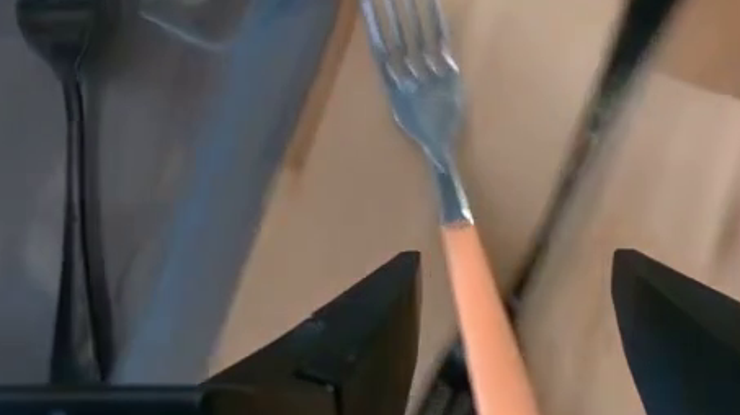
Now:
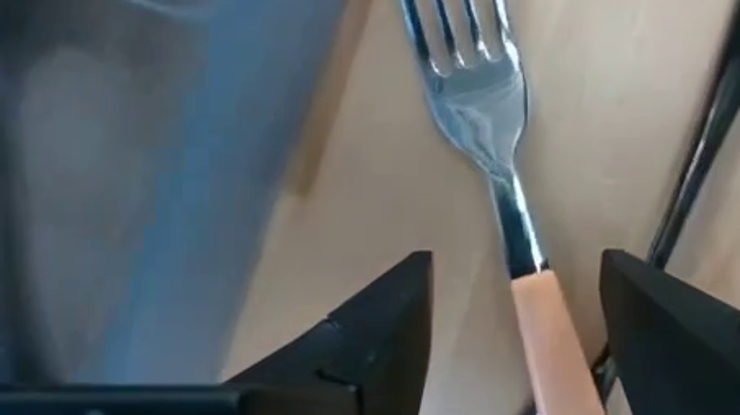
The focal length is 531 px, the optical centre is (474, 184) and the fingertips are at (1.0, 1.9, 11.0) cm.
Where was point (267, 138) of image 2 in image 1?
[272, 129]
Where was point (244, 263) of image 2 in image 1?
[251, 222]
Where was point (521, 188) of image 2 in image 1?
[454, 165]
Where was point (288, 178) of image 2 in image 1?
[286, 157]
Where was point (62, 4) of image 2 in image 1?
[131, 37]
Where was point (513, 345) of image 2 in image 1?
[445, 280]
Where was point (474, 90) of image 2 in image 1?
[422, 93]
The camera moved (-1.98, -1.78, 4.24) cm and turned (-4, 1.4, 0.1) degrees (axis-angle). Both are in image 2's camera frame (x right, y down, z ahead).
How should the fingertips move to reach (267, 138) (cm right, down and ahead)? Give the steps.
In image 1: (272, 129)
Lens distortion: small
Without the rotation = (272, 129) rotated by (4, -1.4, -0.1) degrees = (255, 91)
Disparity in y = 91 - 138 = -47 px
Pixels from centre = 91 - 184 = -93 px
Depth = (focal length × move down - pixels from centre × move ahead) / disparity = (531 × (-1.78) - (-93) × 4.24) / (-47) = (-945.18 - (-394.32)) / (-47) = -550.86 / (-47) = 11.7 cm
Right of the camera = (x - centre x) × depth / focal length = (267 - 474) × 11.7 / 531 = -4.6 cm
Down from the camera = (y - centre y) × depth / focal length = (138 - 184) × 11.7 / 531 = -1.0 cm
From the fingertips = (right, down, depth) - fingertips = (-4.6, -1.0, 11.7) - (1.0, 1.9, 11.0) = (-5.6, -2.9, 0.7) cm
Between the fingers? no
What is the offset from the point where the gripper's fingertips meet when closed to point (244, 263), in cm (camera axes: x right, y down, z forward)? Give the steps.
In image 1: (251, 222)
Lens distortion: small
Without the rotation = (251, 222) rotated by (4, -1.4, -0.1) degrees = (236, 185)
Disparity in y = 185 - 263 = -78 px
Pixels from centre = 185 - 184 = 1 px
Depth = (focal length × move down - pixels from centre × move ahead) / disparity = (531 × (-1.78) - 1 × 4.24) / (-78) = (-945.18 - 4.24) / (-78) = -949.42 / (-78) = 12.2 cm
Right of the camera = (x - centre x) × depth / focal length = (244 - 474) × 12.2 / 531 = -5.3 cm
Down from the camera = (y - centre y) × depth / focal length = (263 - 184) × 12.2 / 531 = 1.8 cm
From the fingertips = (right, down, depth) - fingertips = (-5.3, 1.8, 12.2) - (1.0, 1.9, 11.0) = (-6.3, -0.1, 1.2) cm
Between the fingers? no
